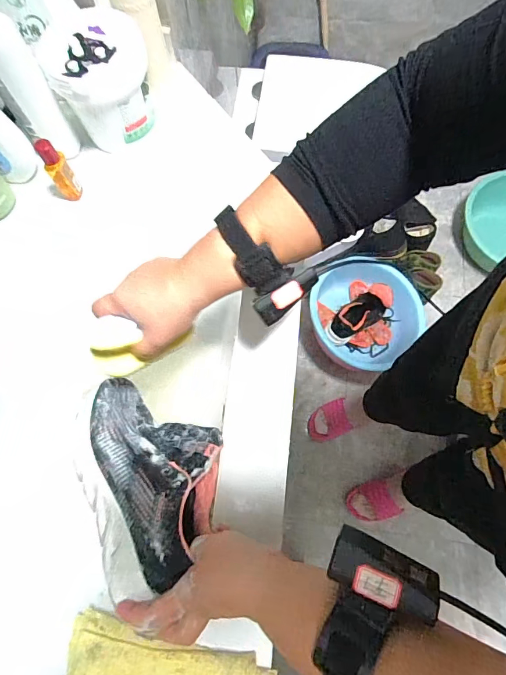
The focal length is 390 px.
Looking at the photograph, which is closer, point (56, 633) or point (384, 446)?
point (56, 633)

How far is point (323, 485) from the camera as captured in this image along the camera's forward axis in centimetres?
118.3

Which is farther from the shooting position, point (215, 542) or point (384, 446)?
point (384, 446)

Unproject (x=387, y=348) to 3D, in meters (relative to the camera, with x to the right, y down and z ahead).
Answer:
(0.426, 0.034, 1.237)

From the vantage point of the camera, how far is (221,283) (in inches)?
13.84

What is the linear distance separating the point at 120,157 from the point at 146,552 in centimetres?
53.3

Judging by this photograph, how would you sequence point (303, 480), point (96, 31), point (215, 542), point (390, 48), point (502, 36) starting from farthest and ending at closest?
point (390, 48), point (303, 480), point (96, 31), point (215, 542), point (502, 36)

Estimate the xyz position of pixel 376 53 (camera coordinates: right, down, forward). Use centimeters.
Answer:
(43.2, -99.3, 136.0)

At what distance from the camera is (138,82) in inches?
20.01

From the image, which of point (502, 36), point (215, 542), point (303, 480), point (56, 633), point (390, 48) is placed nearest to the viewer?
point (502, 36)

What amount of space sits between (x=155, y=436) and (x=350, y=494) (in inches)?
36.33

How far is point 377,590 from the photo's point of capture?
25.5 cm

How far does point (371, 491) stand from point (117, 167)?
3.459 ft

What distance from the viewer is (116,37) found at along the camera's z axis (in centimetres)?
48.0

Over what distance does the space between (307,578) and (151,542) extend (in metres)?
0.146

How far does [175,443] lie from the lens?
444 millimetres

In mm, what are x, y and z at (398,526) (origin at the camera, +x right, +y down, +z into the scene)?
(433, 561, 1157)

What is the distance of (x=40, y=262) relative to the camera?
573mm

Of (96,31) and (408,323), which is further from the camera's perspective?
(408,323)

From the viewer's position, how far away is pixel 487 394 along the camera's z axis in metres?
0.333

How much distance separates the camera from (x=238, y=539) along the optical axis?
0.339 metres

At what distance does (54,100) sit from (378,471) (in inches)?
47.75

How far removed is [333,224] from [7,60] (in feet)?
1.406
